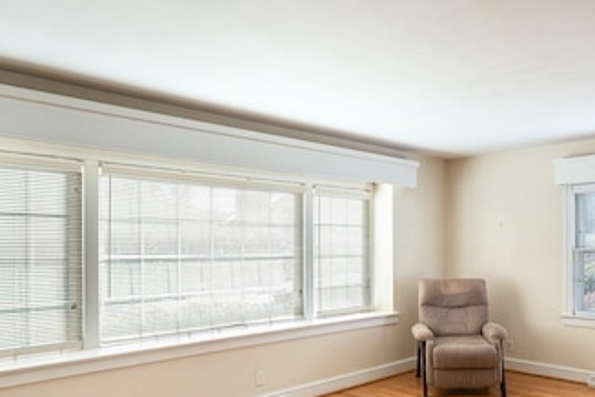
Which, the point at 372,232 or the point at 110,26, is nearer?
the point at 110,26

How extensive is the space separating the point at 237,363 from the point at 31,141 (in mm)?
2012

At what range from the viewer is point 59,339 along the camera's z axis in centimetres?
358

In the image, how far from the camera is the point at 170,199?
4.14 m

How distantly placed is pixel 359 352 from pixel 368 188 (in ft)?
5.56

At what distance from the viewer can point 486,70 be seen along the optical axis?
2922 mm

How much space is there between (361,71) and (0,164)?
2.18 metres

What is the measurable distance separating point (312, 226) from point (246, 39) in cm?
240

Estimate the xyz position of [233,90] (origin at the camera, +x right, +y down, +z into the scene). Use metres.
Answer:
(-0.37, -0.67, 3.61)

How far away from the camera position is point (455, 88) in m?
3.27

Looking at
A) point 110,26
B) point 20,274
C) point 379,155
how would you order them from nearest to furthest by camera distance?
1. point 110,26
2. point 20,274
3. point 379,155

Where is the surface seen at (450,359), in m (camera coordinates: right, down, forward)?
(1.32, 1.39, 4.16)

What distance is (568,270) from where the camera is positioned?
4.55m

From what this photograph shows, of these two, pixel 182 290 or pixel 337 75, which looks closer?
pixel 337 75

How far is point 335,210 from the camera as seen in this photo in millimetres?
5129

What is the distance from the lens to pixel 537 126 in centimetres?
414

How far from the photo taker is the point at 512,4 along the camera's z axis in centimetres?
215

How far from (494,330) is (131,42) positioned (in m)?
3.49

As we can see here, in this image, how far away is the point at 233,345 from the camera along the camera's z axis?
161 inches

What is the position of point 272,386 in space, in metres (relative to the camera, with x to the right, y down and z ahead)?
(-0.20, 1.57, 4.25)

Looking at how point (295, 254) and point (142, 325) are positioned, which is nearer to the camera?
point (142, 325)

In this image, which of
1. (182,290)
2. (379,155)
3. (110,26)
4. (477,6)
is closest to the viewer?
(477,6)

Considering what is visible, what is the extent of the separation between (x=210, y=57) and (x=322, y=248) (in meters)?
2.40
